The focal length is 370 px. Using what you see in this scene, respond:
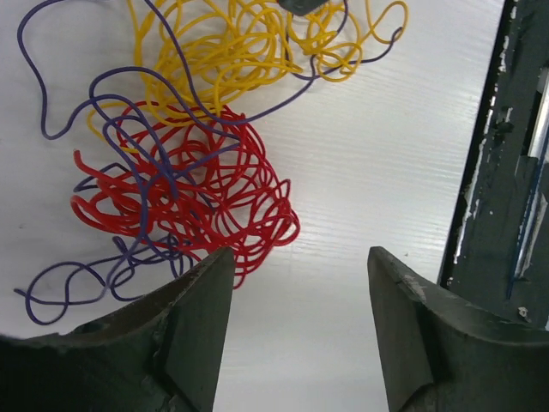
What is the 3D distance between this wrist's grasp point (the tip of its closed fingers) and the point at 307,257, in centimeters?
9.7

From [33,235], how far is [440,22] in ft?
0.902

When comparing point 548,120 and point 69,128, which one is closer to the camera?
point 69,128

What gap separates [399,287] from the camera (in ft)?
0.319

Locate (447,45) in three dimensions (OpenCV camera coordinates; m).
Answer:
(0.117, -0.108, 0.240)

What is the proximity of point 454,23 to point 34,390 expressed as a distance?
11.16 inches

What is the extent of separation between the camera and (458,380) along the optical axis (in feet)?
0.197

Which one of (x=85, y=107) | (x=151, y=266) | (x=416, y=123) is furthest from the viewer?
(x=416, y=123)

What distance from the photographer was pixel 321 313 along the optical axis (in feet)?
0.833

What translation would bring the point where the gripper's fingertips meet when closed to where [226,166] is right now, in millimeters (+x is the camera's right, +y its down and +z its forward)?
(-38, -41, 67)

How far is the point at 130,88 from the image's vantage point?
202 millimetres

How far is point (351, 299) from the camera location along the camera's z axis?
0.258 meters

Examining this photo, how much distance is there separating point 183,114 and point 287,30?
0.078 m

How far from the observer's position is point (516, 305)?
0.954 ft

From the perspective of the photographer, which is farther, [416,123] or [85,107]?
[416,123]

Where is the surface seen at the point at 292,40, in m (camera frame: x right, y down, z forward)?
(0.011, -0.097, 0.217)

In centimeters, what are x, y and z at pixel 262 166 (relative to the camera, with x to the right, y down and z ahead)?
(-0.6, -2.3, 21.5)

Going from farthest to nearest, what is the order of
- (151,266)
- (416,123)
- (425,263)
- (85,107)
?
1. (425,263)
2. (416,123)
3. (151,266)
4. (85,107)

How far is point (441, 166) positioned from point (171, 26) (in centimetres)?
19.4

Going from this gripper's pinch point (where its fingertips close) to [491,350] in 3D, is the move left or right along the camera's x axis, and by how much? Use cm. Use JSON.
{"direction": "right", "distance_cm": 1.9}

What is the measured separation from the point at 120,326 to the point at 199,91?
0.496 ft

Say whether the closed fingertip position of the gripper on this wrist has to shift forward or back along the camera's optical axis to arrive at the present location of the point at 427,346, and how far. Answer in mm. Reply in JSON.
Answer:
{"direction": "back", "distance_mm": 74}

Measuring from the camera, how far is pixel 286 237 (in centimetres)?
23.5

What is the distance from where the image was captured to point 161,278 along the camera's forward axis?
224mm

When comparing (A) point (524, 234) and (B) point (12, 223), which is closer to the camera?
(B) point (12, 223)

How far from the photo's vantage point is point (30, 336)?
8.37 inches
